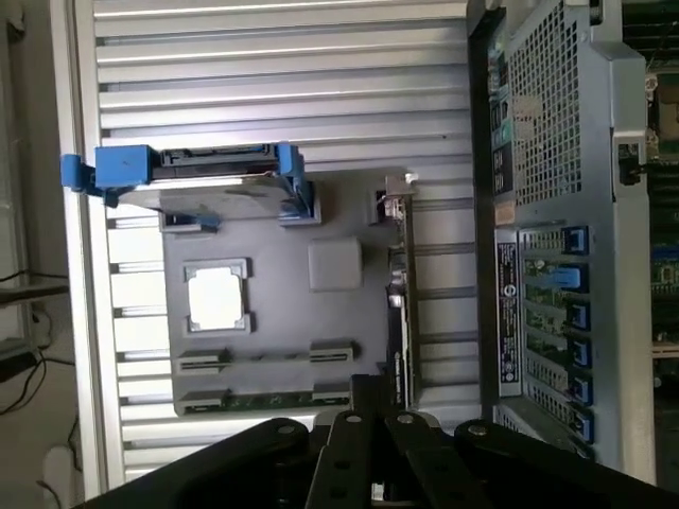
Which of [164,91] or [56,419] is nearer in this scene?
[164,91]

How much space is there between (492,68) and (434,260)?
0.165 metres

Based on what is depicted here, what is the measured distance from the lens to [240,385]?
36.2cm

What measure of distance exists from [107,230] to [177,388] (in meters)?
0.154

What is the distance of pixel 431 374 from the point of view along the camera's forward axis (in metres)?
0.373

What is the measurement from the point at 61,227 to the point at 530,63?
1.328m

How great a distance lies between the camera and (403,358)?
0.290 meters

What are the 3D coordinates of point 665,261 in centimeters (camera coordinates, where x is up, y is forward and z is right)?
(-0.2, 35.0, 27.7)

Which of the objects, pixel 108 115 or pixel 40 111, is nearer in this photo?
pixel 108 115

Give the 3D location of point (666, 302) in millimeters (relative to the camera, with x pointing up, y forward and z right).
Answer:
(-37, 350, 278)

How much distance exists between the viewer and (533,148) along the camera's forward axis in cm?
27.6

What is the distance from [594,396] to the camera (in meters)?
0.218

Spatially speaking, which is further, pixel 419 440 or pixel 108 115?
pixel 108 115

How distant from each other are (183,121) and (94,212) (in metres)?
0.113

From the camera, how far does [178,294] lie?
360 millimetres

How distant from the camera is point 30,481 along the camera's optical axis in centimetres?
127.2

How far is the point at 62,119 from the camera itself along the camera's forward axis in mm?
364

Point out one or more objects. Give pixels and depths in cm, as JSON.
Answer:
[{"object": "ram", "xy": [265, 401], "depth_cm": 35.1}, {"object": "processor chip", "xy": [216, 297], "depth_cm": 34.7}, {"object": "slatted counter", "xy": [265, 63], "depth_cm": 36.9}, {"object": "hard drive", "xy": [191, 176], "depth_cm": 21.2}, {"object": "grey tray", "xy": [277, 317], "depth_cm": 36.0}]
